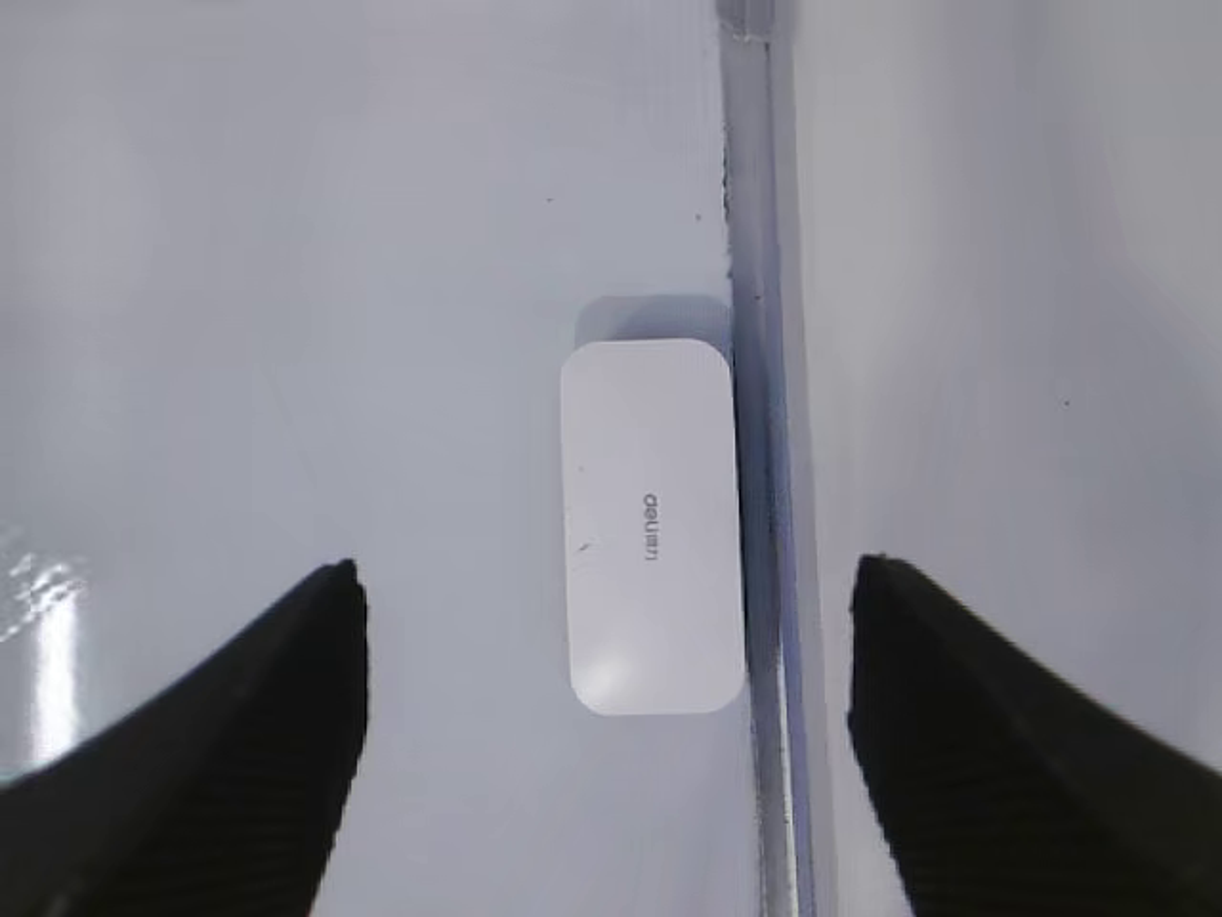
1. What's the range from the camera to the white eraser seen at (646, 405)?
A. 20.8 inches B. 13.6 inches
B.
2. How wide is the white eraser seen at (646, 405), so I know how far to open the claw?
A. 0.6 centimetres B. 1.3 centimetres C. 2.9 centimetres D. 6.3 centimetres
D.
